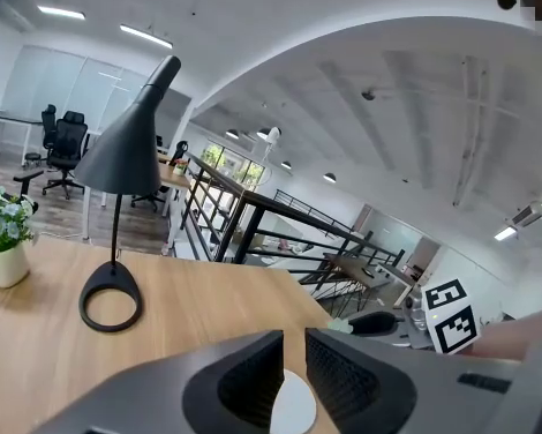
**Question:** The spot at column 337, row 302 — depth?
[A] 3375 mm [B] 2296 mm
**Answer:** [B]

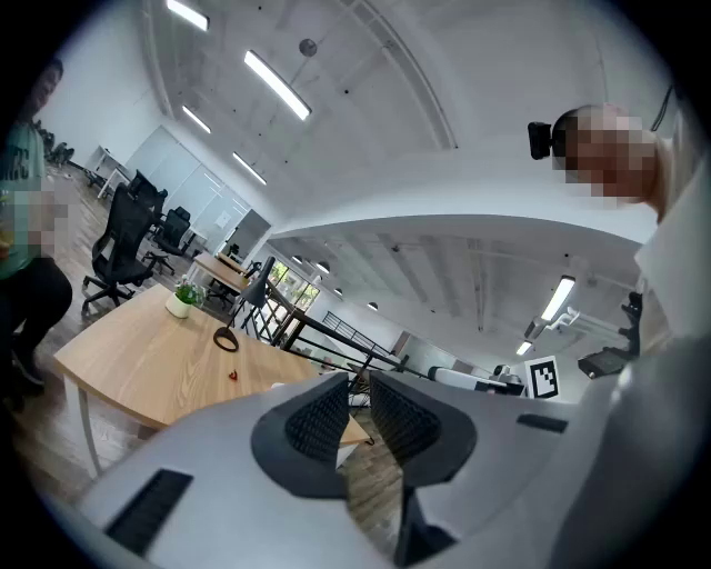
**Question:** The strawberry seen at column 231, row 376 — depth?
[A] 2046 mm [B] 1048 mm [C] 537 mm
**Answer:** [C]

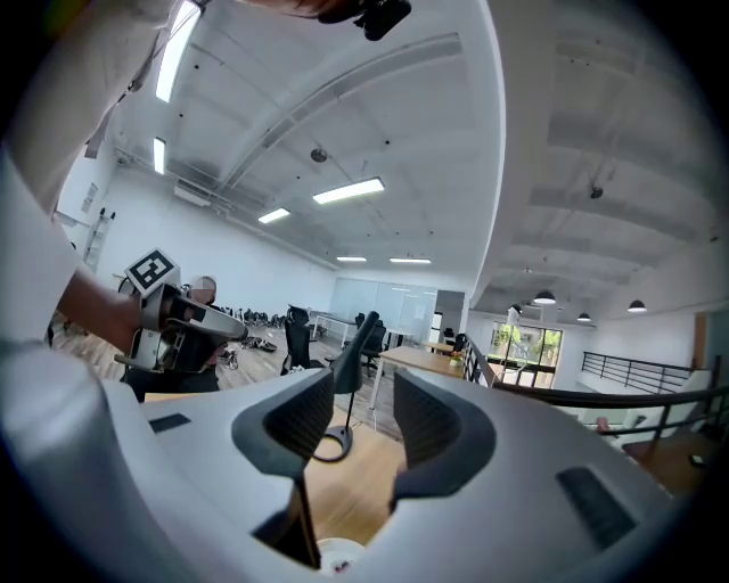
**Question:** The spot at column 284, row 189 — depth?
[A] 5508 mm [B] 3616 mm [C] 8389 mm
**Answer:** [B]

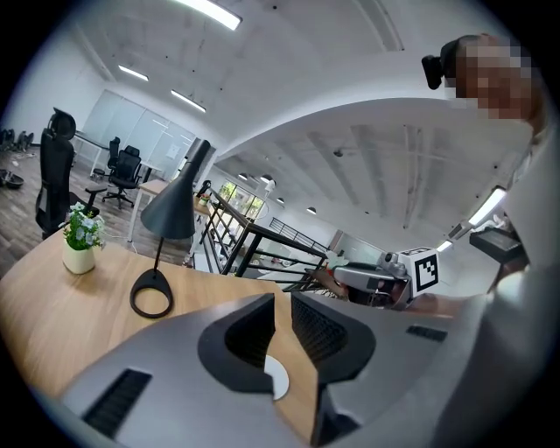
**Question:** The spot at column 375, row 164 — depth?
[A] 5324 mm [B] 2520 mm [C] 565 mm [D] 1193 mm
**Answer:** [B]

